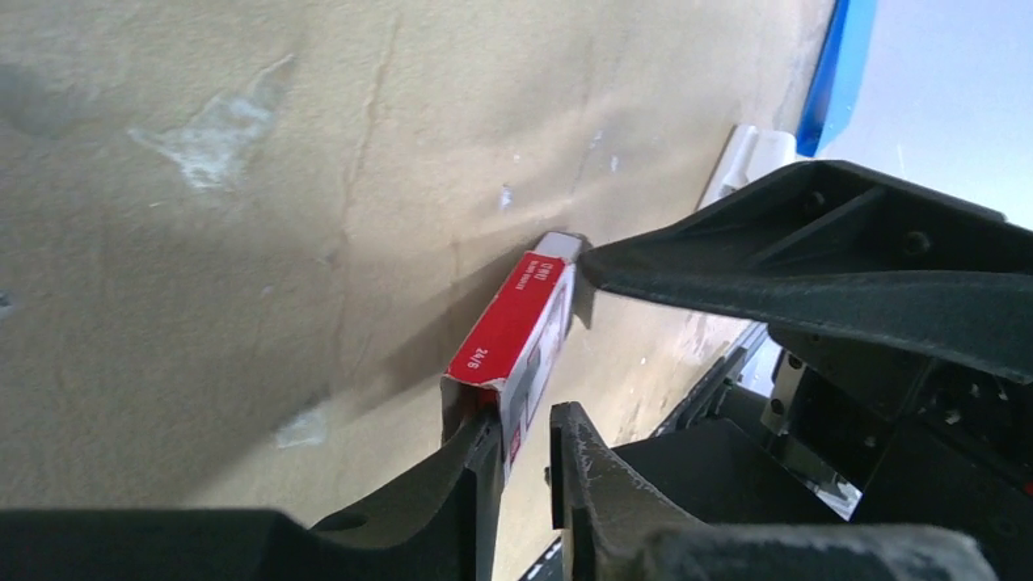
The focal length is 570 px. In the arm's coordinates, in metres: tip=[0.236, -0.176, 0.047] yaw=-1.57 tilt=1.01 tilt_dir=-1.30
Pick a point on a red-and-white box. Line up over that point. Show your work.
Red-and-white box: pixel (500, 367)
Where the gripper would land: (419, 360)
Offset right in the picture ≈ -0.006 m (as if seen from straight overhead; perspective puts the point's pixel right of the landing spot)
Offset up in the picture ≈ 0.017 m
Picture right, in the arm's axes = (cos(yaw), sin(yaw)) = (cos(-1.57), sin(-1.57)) = (0.001, -1.000)
Picture up, in the arm's axes = (-sin(yaw), cos(yaw)) = (1.000, 0.001)
Move = offset right * picture right + offset up * picture up = -0.006 * (0.001, -1.000) + 0.017 * (1.000, 0.001) = (0.017, 0.006) m
New position = tip + move = (0.236, -0.176) + (0.017, 0.006) = (0.253, -0.170) m
Length of the move = sqrt(0.017^2 + 0.006^2) = 0.018 m
Lined up before the move (within 0.02 m)? 0.018 < 0.02, so yes
